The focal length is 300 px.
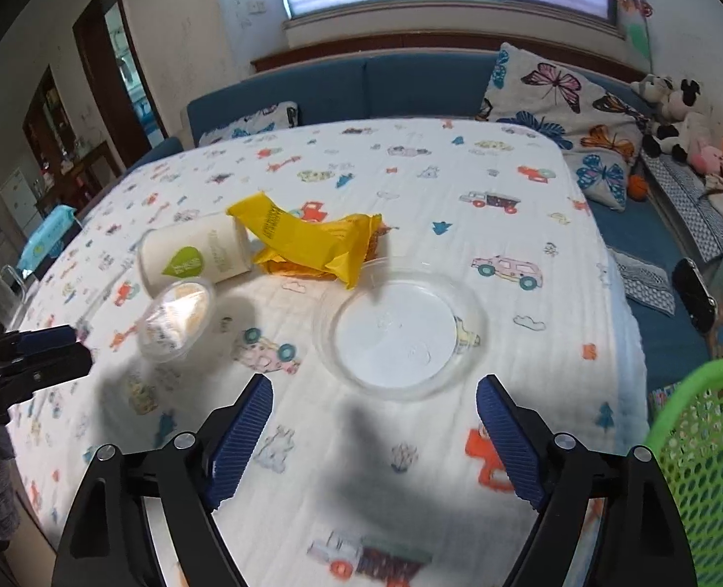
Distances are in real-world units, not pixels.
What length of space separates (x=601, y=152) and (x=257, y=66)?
1.693 meters

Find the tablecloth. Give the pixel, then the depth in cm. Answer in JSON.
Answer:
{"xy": [421, 176], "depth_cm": 29.6}

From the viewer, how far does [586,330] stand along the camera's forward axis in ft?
0.509

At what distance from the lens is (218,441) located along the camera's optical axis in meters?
0.072

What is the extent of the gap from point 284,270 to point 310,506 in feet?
0.548

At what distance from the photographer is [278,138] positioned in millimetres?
458

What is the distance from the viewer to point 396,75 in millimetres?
926

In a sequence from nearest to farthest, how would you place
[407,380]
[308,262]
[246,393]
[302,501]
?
1. [246,393]
2. [302,501]
3. [407,380]
4. [308,262]

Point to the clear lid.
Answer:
(401, 327)

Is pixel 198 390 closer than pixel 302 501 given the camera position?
No

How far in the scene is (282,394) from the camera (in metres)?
0.169

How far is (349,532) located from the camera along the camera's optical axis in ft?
0.373

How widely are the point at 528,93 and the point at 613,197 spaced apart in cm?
42.2

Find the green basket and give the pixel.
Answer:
(707, 452)

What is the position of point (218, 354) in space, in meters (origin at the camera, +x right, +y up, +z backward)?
(-0.100, -0.042, -0.194)

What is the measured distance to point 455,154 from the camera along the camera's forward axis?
0.321 m

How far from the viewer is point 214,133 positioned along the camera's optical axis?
1204mm

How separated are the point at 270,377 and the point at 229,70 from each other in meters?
1.733

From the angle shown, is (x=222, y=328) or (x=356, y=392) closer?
(x=356, y=392)

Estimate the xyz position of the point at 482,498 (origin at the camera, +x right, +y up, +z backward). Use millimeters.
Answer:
(57, -98, -113)
